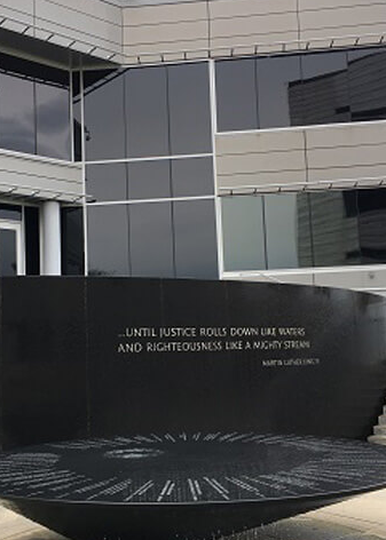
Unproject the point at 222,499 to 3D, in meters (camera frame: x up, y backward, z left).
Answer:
(-1.20, -3.61, -0.16)

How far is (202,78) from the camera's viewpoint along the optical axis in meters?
22.8

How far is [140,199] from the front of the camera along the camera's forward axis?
73.0 ft

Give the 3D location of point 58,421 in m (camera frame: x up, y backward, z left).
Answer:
(-1.90, -8.57, 1.68)

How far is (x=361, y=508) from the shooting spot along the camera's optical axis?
6808 millimetres

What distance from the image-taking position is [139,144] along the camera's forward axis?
22591mm

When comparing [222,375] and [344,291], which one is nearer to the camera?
[222,375]

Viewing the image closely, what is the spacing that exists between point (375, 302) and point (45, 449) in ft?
27.1

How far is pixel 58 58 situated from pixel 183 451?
19.0 metres

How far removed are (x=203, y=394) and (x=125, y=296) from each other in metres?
1.75

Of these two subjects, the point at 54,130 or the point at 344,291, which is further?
the point at 54,130

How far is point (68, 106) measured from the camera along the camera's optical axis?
73.6 feet

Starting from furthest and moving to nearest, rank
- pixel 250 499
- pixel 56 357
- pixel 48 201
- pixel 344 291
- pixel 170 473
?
pixel 48 201 > pixel 344 291 > pixel 56 357 > pixel 170 473 > pixel 250 499

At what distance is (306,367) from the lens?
1068cm

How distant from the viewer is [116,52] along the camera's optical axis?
22.4m

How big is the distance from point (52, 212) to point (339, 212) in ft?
29.8

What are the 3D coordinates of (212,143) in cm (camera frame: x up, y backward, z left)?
(413, -2257, -63)

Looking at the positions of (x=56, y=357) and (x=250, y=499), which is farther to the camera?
(x=56, y=357)

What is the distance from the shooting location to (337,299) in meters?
11.4

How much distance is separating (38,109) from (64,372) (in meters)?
14.8

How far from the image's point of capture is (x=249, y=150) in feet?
73.8

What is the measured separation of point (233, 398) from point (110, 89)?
15.5m

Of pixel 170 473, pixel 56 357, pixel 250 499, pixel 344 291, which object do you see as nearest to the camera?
pixel 250 499
